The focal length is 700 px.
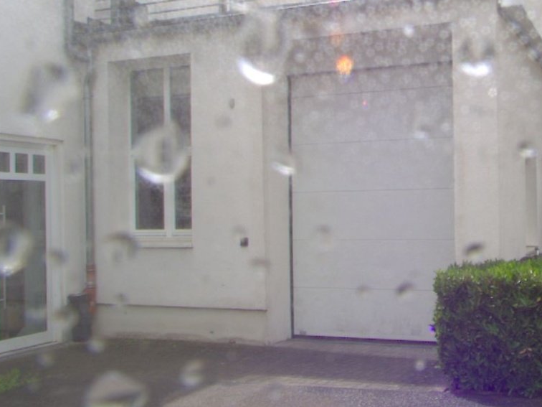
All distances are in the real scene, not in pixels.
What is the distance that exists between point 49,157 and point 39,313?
6.55 feet

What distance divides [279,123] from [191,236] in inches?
77.1

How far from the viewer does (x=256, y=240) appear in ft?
29.4

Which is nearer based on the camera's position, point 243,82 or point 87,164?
point 243,82

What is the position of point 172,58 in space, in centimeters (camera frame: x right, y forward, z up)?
(-127, 974, 186)

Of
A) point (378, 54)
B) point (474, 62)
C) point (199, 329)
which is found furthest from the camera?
point (199, 329)

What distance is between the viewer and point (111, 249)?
10.1 metres

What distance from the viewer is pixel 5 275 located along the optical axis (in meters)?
9.08

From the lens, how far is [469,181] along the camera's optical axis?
25.0 feet

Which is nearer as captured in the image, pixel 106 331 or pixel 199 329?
pixel 199 329

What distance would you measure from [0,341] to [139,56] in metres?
3.87

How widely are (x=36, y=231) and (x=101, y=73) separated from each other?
2465mm

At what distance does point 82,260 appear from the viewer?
10.2m

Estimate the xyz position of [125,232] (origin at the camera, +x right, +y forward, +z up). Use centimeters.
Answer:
(-197, 1032, -40)

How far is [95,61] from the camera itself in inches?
398

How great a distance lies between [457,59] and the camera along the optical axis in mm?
7676

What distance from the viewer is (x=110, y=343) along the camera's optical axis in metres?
9.57

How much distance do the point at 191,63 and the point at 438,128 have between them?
3525 millimetres

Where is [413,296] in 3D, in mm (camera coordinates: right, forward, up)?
(1783, 8677, -1120)

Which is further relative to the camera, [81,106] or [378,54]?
[81,106]

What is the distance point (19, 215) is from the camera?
34.9ft

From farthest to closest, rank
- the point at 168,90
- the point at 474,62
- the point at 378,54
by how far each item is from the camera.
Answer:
the point at 168,90
the point at 378,54
the point at 474,62

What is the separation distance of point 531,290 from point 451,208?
3.08 meters
